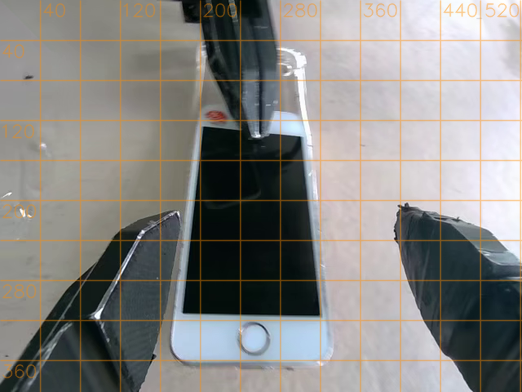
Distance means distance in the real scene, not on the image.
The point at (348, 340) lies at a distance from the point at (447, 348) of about 3 inches.
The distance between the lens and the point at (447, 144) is 8 inches.
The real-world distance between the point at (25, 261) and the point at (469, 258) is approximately 6 inches.
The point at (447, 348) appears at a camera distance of 3 inches.
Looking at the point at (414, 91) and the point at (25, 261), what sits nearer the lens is the point at (25, 261).
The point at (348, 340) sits 5 inches from the camera.
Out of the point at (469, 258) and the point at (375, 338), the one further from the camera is the point at (375, 338).
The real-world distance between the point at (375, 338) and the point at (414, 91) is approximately 6 inches.
